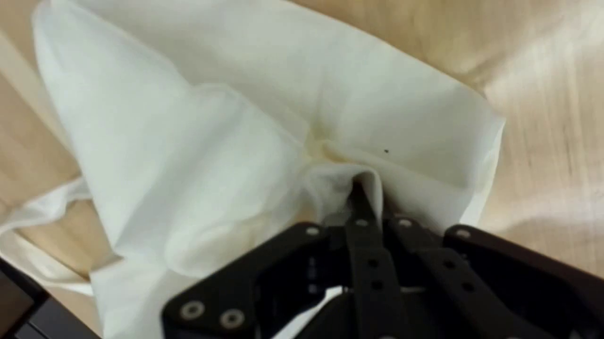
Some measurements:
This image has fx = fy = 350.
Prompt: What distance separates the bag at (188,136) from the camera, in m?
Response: About 0.183 m.

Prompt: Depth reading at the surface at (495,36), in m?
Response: About 0.185 m.

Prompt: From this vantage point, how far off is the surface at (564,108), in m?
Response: About 0.199 m.

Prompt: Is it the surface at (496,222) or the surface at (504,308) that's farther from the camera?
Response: The surface at (496,222).

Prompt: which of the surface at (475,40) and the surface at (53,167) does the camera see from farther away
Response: The surface at (53,167).

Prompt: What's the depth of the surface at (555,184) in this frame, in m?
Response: About 0.225 m.

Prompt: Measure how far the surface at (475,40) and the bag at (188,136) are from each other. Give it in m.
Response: About 0.162 m.

